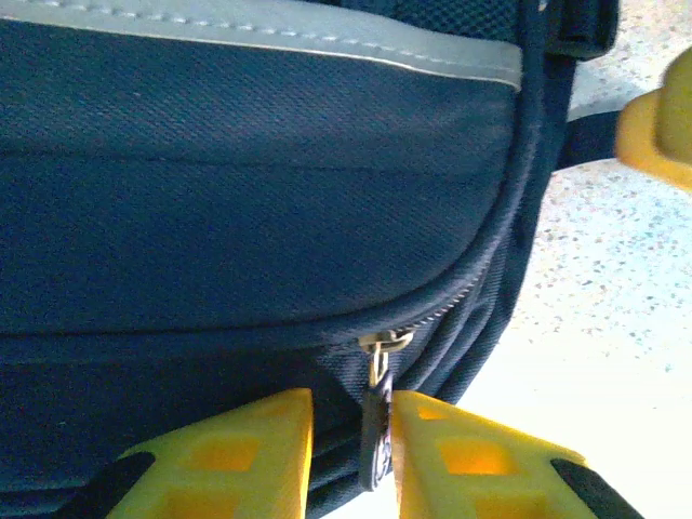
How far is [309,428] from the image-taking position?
82mm

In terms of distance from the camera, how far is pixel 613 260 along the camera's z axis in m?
0.210

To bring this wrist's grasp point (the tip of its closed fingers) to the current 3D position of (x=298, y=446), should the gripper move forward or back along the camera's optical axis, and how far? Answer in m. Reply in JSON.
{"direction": "back", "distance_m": 0.022}

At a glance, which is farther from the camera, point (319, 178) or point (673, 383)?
point (673, 383)

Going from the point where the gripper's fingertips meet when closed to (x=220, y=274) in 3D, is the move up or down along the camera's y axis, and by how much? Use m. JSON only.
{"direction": "up", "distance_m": 0.032}

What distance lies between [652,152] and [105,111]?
11.6 cm

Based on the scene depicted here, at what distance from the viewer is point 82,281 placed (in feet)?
0.215

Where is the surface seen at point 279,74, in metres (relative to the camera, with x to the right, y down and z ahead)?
(-0.011, -0.031, 0.070)

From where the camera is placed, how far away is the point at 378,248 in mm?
76

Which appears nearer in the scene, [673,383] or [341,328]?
[341,328]

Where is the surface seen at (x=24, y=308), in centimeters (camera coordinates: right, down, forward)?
(-4.9, 0.8, 6.3)

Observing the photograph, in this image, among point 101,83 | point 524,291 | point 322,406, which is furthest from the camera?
point 524,291

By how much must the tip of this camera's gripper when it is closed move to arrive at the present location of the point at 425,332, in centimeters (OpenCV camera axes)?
(1.6, -1.8, 0.1)

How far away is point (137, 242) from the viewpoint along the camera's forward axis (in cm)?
6.7

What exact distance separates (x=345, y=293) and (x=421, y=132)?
0.110 ft

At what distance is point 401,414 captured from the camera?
0.078 m

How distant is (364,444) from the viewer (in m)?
0.081

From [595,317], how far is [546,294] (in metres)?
0.030

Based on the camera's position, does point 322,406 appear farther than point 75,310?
Yes

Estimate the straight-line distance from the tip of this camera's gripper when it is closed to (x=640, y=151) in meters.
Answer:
0.093

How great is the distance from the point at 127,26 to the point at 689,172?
119 millimetres

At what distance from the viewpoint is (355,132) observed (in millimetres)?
74

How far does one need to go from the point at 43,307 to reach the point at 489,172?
81 millimetres

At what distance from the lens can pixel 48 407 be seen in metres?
0.073

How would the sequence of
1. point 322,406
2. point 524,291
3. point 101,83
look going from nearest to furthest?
1. point 101,83
2. point 322,406
3. point 524,291

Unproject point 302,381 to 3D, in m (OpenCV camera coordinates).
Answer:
(-0.008, 0.024, 0.082)
